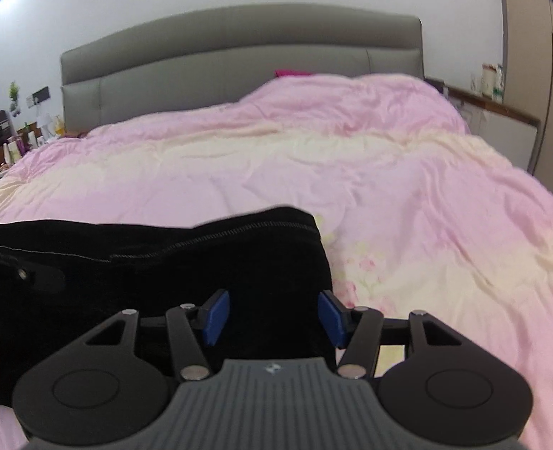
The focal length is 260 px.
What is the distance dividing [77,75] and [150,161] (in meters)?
1.065

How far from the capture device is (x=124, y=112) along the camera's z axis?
97.1 cm

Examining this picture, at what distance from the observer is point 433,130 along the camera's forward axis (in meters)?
0.602

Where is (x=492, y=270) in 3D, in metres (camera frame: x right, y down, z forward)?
(0.272, 0.056, 0.248)

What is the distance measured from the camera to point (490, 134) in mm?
934

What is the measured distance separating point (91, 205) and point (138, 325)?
47.4 centimetres

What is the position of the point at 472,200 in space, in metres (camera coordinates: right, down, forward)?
(0.342, -0.044, 0.370)

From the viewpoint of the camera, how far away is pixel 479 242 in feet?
0.951

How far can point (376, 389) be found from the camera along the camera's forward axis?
49mm

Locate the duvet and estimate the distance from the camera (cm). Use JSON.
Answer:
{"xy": [385, 188], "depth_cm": 39.7}

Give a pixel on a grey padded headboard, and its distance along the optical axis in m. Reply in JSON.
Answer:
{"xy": [242, 52], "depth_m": 0.916}

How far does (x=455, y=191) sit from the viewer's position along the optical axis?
390 millimetres

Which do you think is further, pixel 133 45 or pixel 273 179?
pixel 133 45

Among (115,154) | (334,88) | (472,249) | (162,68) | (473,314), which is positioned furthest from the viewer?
(162,68)

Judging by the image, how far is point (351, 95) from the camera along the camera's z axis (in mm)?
725

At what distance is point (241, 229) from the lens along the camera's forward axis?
0.250 metres

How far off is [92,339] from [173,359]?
30 millimetres

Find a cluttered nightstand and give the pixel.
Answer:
(14,141)

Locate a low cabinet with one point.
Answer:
(499, 109)

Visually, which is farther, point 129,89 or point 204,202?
point 129,89

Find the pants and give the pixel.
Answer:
(171,270)

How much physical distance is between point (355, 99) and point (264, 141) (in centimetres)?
34.8
